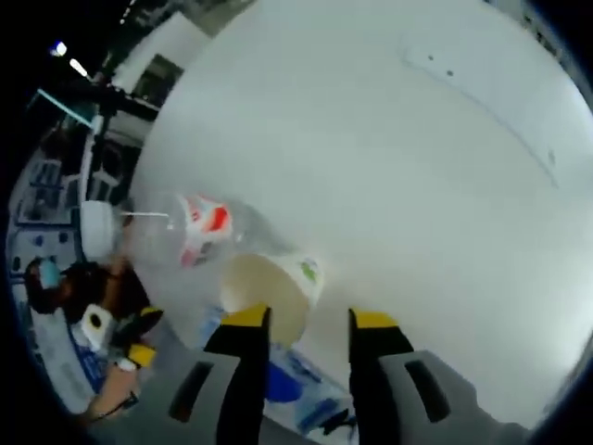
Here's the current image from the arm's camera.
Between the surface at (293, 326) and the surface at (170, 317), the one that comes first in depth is the surface at (293, 326).
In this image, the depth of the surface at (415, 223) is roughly 17 cm.
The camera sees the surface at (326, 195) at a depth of 19 cm.
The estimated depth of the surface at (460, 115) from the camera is 15 cm.
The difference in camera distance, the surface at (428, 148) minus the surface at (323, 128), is -3 cm.
